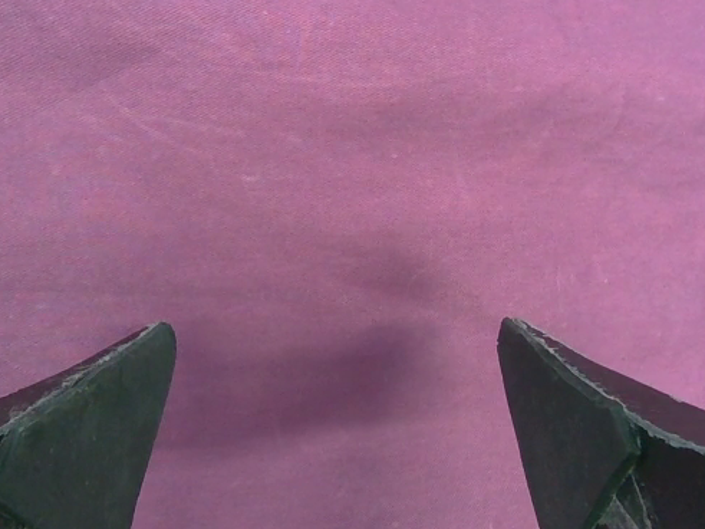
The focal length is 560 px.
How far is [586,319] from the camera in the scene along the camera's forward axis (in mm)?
196

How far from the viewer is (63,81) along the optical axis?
159 mm

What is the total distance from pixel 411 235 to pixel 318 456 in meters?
0.078

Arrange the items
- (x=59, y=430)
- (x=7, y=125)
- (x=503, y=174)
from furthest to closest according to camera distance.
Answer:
(x=503, y=174) > (x=7, y=125) > (x=59, y=430)

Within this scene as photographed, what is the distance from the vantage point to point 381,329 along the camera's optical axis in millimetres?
184

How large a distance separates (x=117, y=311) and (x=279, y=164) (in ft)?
0.214

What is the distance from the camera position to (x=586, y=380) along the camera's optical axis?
0.099 m

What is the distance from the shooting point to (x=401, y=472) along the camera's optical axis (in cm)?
19.0

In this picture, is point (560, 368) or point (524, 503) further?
point (524, 503)

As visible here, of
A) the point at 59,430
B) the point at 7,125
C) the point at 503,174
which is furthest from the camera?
the point at 503,174

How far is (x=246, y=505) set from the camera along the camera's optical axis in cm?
18.3

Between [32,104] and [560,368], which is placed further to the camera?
[32,104]

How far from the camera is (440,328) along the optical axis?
7.37 inches

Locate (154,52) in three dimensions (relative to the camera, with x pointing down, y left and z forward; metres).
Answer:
(-0.062, 0.058, 0.161)

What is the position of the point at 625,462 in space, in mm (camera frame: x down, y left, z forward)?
(28, -39, 80)

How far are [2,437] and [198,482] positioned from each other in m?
0.109

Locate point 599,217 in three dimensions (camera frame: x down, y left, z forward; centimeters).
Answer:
(-1.6, -8.6, 19.2)

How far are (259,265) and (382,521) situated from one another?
96 millimetres

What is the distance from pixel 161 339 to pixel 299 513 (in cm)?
8.3

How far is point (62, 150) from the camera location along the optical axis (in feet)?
0.528

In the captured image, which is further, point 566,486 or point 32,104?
point 32,104

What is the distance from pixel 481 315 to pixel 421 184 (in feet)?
0.160

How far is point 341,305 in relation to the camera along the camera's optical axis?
0.592ft
